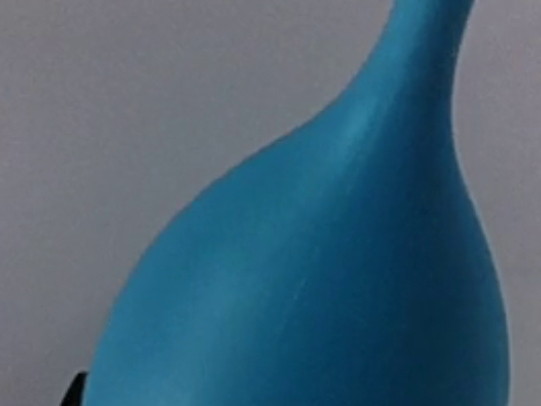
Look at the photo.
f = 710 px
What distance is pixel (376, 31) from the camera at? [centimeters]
55.9 cm
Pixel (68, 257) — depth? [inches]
20.4 in
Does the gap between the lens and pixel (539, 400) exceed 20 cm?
Yes
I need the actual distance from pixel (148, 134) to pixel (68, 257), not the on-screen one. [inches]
4.3 in
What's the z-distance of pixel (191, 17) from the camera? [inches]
20.7 in
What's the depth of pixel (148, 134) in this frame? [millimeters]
526 mm
